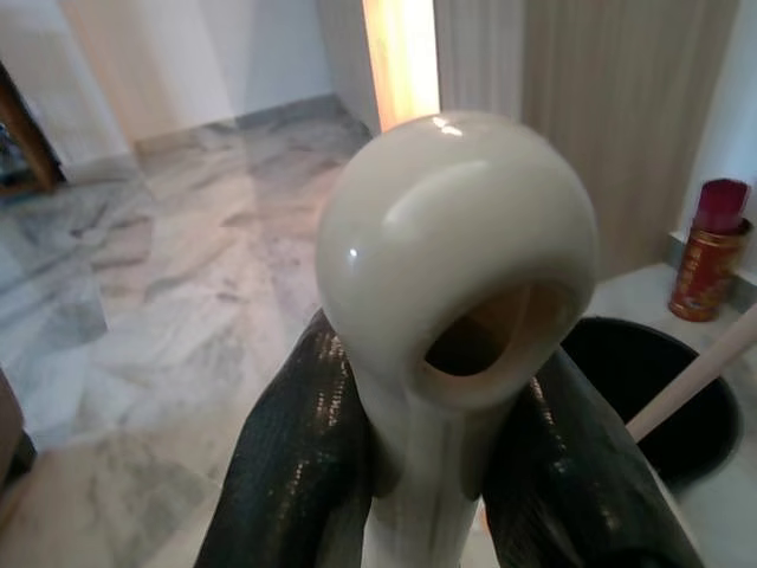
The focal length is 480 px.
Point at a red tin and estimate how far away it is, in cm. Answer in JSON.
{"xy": [707, 250], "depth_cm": 97.8}
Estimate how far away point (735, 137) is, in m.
0.995
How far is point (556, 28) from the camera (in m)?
0.853
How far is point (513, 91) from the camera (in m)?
0.921
